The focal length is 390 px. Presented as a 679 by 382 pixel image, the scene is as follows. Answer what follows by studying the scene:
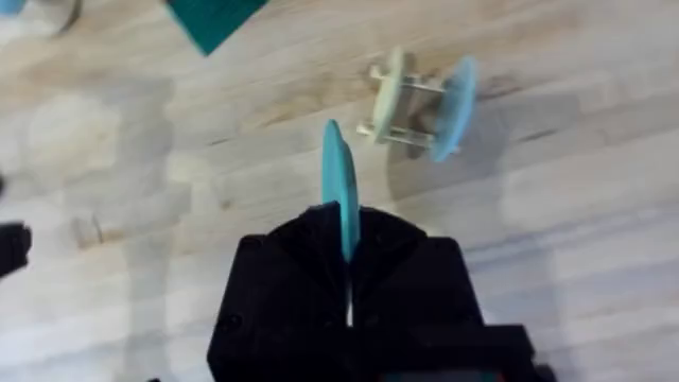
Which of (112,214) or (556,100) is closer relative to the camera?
(556,100)

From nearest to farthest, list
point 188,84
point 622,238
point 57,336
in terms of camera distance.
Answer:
point 622,238
point 188,84
point 57,336

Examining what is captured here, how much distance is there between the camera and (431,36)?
0.47 metres

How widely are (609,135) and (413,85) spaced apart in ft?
0.77

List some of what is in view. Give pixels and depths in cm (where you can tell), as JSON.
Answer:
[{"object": "teal plate", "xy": [341, 186]}, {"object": "pale blue plate", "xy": [454, 106], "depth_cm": 40.5}]

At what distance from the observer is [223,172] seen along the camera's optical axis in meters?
0.53

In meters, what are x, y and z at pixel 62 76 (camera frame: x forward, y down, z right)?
(0.555, -0.156, -0.404)

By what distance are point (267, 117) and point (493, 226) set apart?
12.57 inches

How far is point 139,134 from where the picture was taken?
54.1 centimetres

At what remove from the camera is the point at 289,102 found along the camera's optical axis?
507 millimetres

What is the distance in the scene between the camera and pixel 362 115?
19.42 inches

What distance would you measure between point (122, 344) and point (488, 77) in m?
0.62

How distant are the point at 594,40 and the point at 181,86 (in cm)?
51.7

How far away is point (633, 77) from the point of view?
0.44 meters

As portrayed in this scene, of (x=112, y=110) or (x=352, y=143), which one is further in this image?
(x=112, y=110)

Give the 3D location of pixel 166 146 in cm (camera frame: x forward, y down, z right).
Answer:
(53.7, -5.3, -24.6)

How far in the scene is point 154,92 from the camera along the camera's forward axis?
0.54 metres

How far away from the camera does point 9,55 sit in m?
0.57
